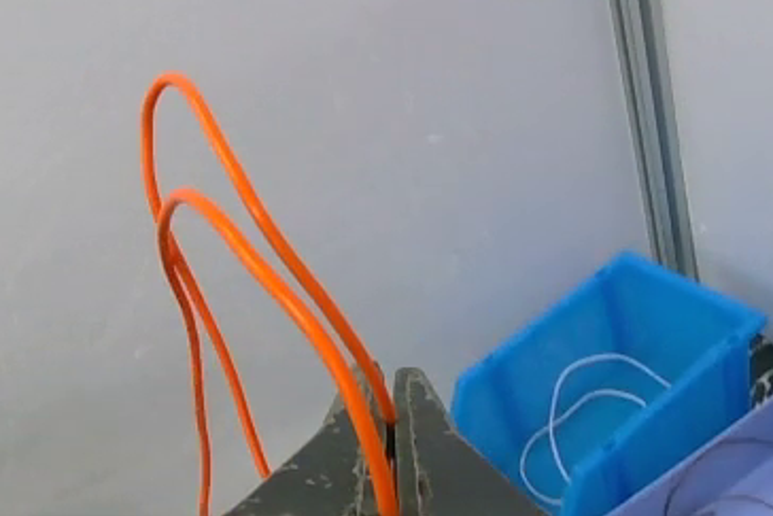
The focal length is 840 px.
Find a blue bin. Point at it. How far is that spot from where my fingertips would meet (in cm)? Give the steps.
Where the fingertips would meet: pixel (389, 383), depth ≈ 14.9 cm
Blue bin: pixel (642, 340), depth ≈ 78.7 cm
Forward = object depth - fingertip depth = 78.7 - 14.9 = 63.8 cm
Right of the fingertips ≈ 23.2 cm
Down from the fingertips ≈ 4.3 cm
Distance = √(forward² + right² + down²) = √(63.8² + 23.2² + 4.3²) = 68.0 cm
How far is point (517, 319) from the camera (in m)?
0.825
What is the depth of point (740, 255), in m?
0.747
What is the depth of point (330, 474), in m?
0.094
